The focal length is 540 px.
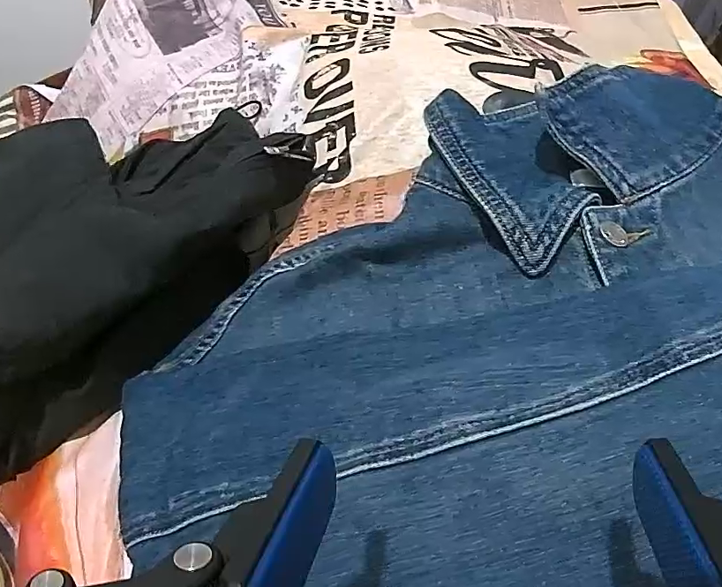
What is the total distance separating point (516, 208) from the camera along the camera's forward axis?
242mm

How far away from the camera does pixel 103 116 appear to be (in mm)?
459

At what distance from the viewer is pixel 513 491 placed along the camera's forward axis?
0.542ft

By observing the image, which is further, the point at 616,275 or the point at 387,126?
the point at 387,126

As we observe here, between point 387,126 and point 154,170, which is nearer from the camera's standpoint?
point 387,126

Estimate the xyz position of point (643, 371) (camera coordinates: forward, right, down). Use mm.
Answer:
(174, 100, 28)

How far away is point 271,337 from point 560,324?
0.440 feet

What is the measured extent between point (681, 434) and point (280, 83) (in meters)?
0.387

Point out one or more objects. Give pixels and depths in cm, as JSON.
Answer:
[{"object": "black garment", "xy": [70, 271], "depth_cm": 26.5}, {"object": "newspaper-print blanket", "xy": [394, 6], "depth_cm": 53.6}]

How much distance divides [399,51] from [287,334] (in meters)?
0.226

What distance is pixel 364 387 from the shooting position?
8.61 inches

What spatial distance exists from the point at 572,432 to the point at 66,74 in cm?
93.0

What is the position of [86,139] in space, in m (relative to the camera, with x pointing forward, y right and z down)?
(0.400, -0.236, -0.126)

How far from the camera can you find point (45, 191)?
1.132ft

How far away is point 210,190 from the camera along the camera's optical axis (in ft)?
0.916

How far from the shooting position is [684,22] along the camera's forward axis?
577 mm

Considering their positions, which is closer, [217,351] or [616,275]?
[616,275]

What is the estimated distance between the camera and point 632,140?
0.244 metres
